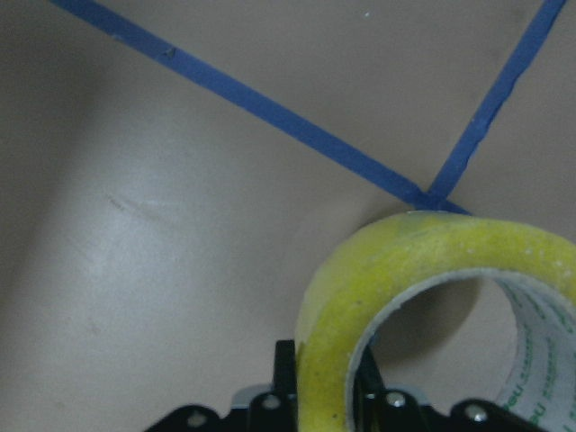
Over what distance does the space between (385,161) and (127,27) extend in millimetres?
130

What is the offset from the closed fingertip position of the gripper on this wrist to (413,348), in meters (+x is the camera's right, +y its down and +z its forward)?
(0.048, 0.006, 0.042)

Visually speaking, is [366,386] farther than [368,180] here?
No

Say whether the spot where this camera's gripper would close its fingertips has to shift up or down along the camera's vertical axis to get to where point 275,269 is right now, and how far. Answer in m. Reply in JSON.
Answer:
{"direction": "up", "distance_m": 0.033}

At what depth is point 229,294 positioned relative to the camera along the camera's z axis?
7.88 inches

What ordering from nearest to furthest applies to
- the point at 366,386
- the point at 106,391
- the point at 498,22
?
the point at 366,386
the point at 498,22
the point at 106,391

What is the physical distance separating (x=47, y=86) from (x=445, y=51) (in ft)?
0.59

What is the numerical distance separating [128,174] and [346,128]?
10.2 cm

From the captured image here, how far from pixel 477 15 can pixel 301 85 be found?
0.271 feet

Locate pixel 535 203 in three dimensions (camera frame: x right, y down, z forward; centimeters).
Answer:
(11.5, -0.6, 19.4)

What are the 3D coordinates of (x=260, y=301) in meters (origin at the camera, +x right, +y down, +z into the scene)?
(-0.014, 0.040, 0.200)

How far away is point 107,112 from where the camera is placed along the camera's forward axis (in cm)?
19.0

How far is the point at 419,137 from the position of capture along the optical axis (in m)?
0.19

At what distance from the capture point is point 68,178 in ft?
0.64

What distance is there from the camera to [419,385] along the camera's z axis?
0.20 meters

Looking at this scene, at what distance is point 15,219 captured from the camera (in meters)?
0.20

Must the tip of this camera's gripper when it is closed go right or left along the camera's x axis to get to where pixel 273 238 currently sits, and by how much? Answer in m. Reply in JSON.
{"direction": "left", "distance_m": 0.020}

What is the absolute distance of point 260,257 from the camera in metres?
0.20

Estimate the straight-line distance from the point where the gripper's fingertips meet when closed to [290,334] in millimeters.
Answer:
44

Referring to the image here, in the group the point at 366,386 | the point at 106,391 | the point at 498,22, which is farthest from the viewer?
the point at 106,391

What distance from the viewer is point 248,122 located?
19.0cm

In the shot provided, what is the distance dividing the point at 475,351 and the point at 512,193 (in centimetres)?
7.8

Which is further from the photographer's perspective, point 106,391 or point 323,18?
point 106,391

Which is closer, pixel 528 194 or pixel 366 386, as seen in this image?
pixel 366 386

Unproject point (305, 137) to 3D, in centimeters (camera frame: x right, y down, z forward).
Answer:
(0.7, -3.7, 19.0)

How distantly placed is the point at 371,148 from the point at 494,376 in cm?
12.7

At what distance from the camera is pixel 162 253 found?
0.20m
